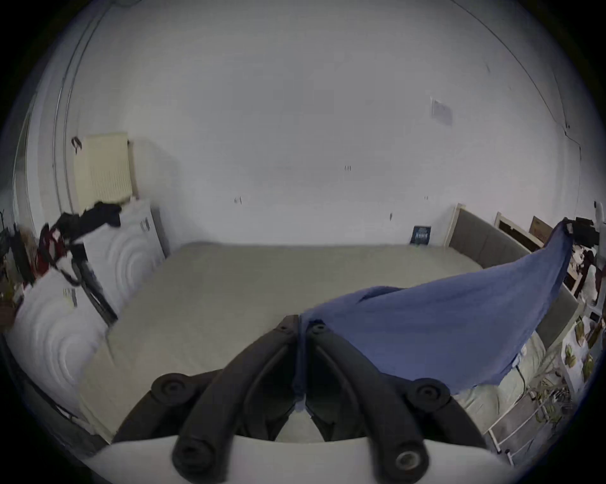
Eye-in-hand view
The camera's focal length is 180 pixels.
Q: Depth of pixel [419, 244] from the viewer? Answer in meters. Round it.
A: around 1.16 m
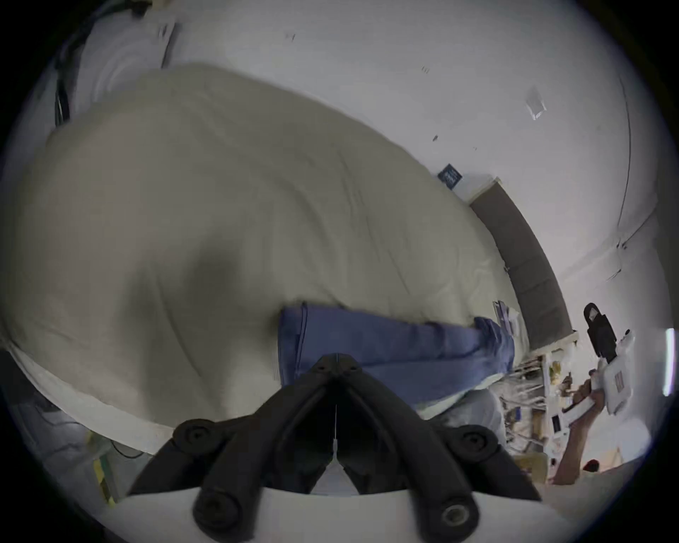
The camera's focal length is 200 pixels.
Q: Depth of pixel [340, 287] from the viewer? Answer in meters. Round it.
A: around 0.25 m
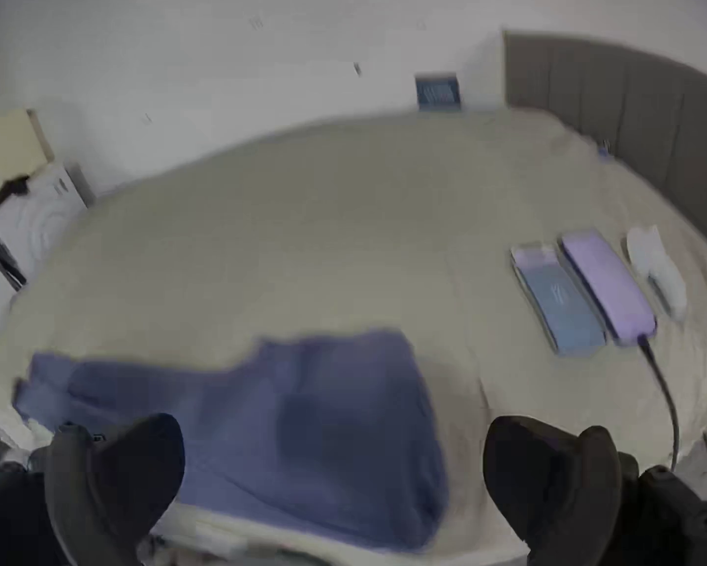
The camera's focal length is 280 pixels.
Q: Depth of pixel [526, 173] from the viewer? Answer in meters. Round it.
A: around 0.43 m
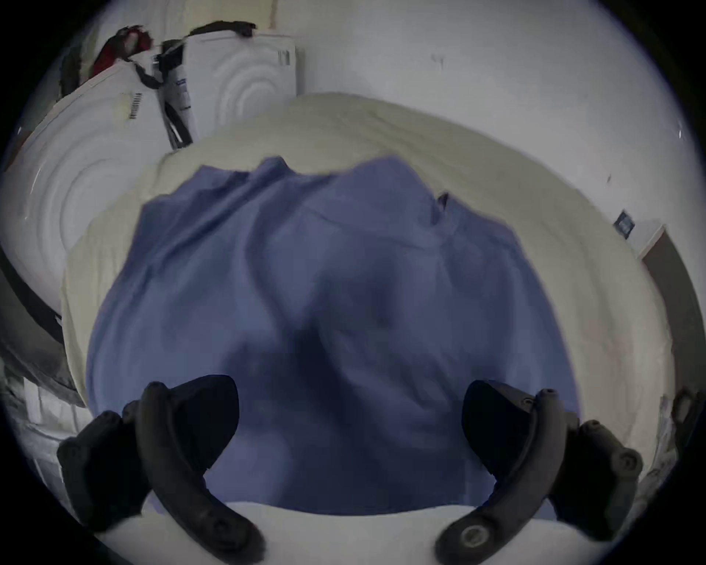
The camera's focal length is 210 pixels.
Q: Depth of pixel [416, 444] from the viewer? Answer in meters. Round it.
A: around 0.08 m
